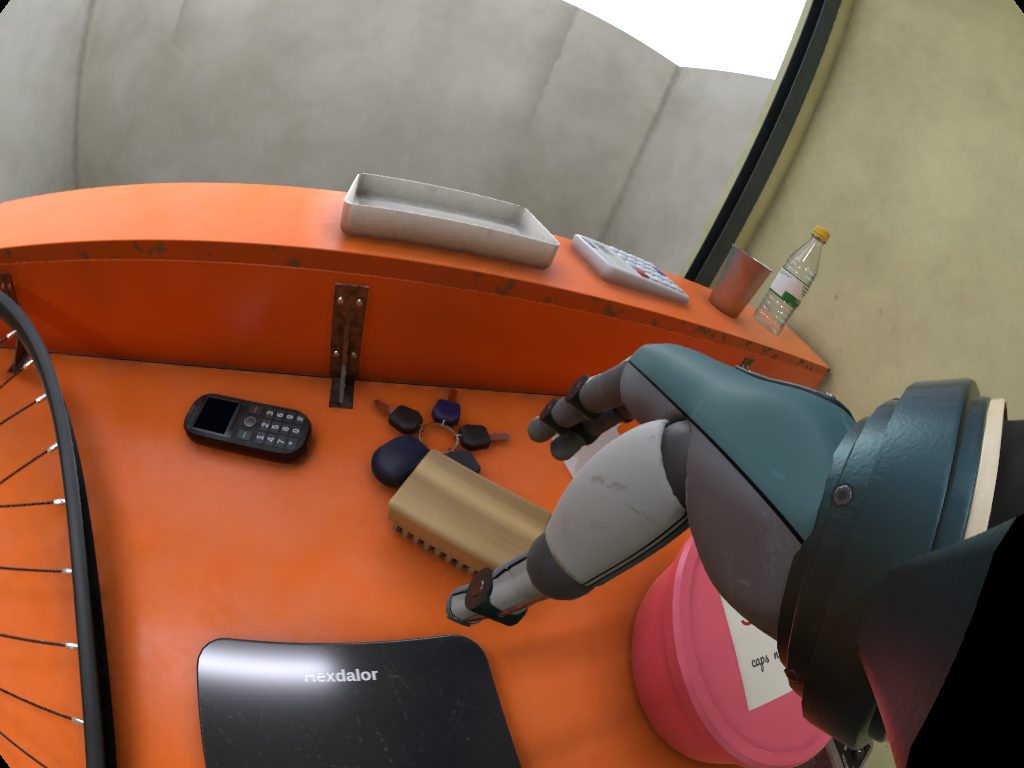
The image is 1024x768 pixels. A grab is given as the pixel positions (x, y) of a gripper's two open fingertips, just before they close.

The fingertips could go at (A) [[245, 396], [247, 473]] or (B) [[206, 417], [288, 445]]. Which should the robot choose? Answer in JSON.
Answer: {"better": "A", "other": "too_narrow"}

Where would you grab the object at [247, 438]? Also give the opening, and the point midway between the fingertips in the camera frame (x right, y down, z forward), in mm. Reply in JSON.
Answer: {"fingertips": [[235, 476], [255, 394]], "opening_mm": 86, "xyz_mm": [-211, 38, 249]}

